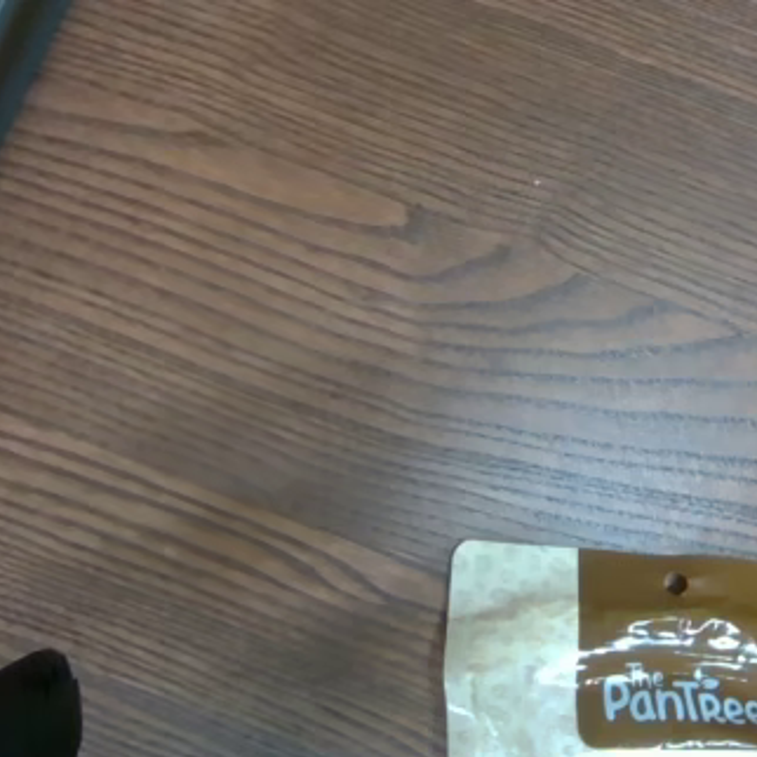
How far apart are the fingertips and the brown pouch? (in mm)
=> around 171 mm
